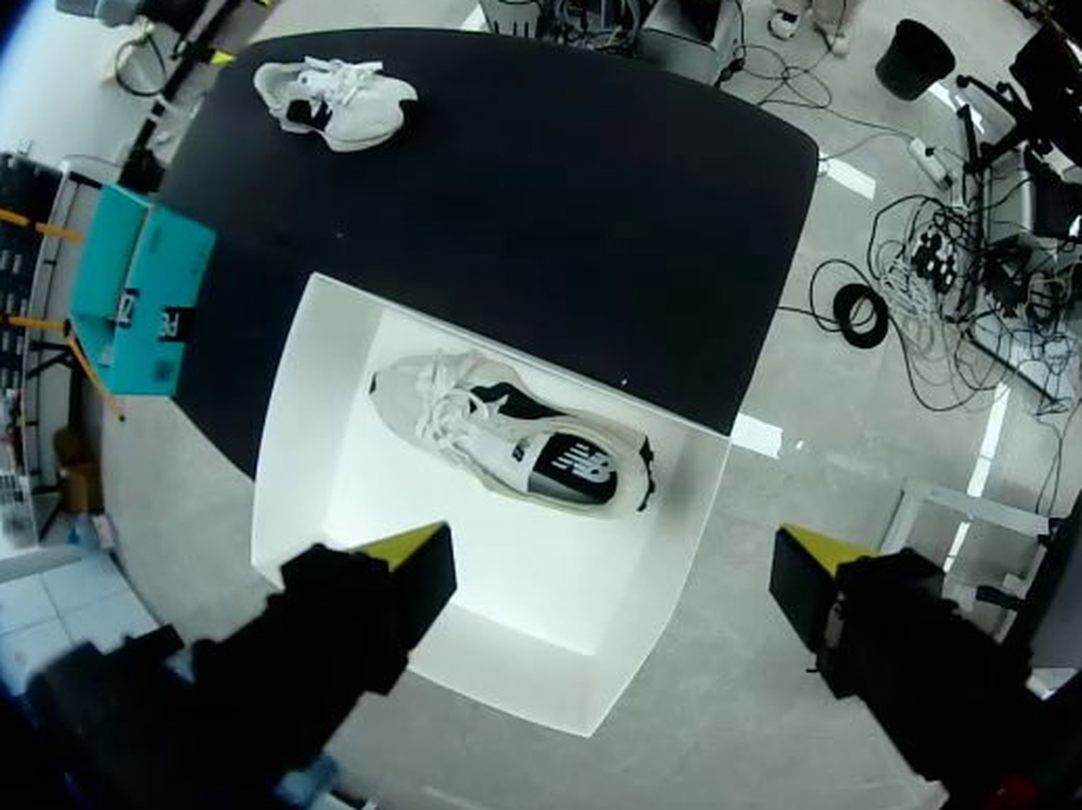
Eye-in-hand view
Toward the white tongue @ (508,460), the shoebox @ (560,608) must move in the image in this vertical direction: up.
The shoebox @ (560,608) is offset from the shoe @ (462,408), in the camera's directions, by 0.075 m right, 0.229 m down and 0.069 m forward.
